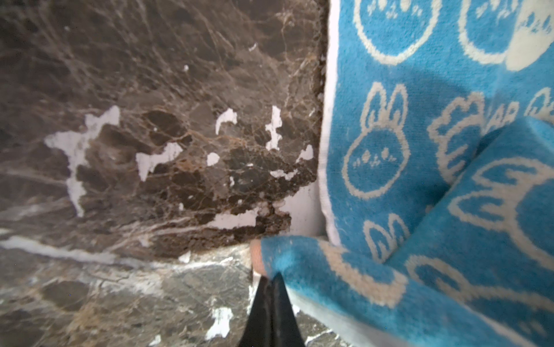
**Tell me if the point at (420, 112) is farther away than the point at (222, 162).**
Yes

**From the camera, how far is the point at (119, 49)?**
Roughly 7 cm

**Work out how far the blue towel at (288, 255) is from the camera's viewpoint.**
Roughly 9 cm

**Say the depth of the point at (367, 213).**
Roughly 12 cm

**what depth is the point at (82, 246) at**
Roughly 9 cm

